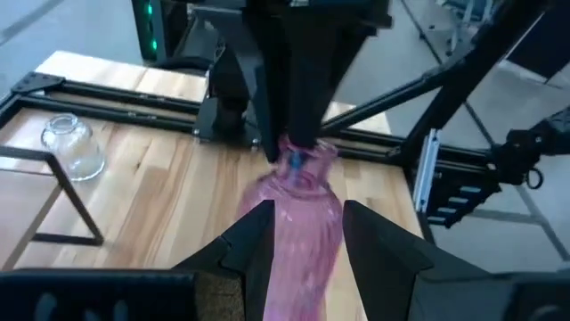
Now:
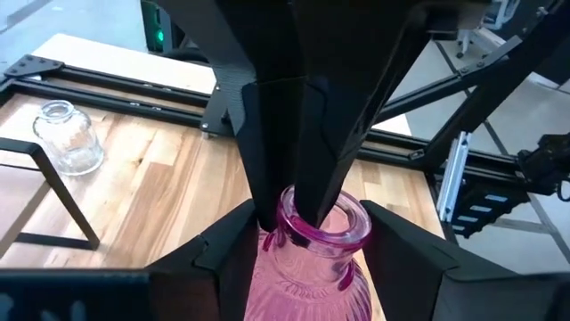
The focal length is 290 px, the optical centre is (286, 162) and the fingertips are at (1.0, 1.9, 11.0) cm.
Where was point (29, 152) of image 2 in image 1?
[45, 158]
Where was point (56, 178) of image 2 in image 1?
[67, 182]
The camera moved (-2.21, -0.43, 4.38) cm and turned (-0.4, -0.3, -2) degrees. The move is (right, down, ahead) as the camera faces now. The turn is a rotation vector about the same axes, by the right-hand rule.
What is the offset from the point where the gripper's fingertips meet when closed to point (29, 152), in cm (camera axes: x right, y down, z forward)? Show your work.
In image 1: (45, 158)
Lens distortion: small
Corrected for the turn = (45, 158) rotated by (0.4, 0.3, 2) degrees = (48, 148)
Shift in x = 48 − 29 = 19 px
Pixels from centre = 48 − 286 = -238 px
Depth = (focal length × move right − pixels from centre × move ahead) ÷ shift = (290 × (-2.21) − (-238) × 4.38) ÷ 19 = (-640.9 − (-1042.44)) ÷ 19 = 401.54 ÷ 19 = 21.1 cm
Right of the camera ≈ -19.0 cm
Down from the camera ≈ -0.7 cm
Offset = (right, down, depth) − fingertips = (-19.0, -0.7, 21.1) − (1.0, 1.9, 11.0) = (-20.0, -2.6, 10.1) cm
If I closed now, would that point be between the fingertips? no
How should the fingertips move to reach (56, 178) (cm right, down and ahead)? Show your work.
In image 1: (67, 182)
Lens distortion: small
Corrected for the turn = (67, 182) rotated by (0.4, 0.3, 2) degrees = (69, 172)
Shift in x = 69 − 56 = 13 px
Pixels from centre = 69 − 286 = -217 px
Depth = (focal length × move right − pixels from centre × move ahead) ÷ shift = (290 × (-2.21) − (-217) × 4.38) ÷ 13 = (-640.9 − (-950.46)) ÷ 13 = 309.56 ÷ 13 = 23.8 cm
Right of the camera ≈ -19.2 cm
Down from the camera ≈ 1.3 cm
Offset = (right, down, depth) − fingertips = (-19.2, 1.3, 23.8) − (1.0, 1.9, 11.0) = (-20.2, -0.6, 12.8) cm
If I closed now, would that point be between the fingertips? no
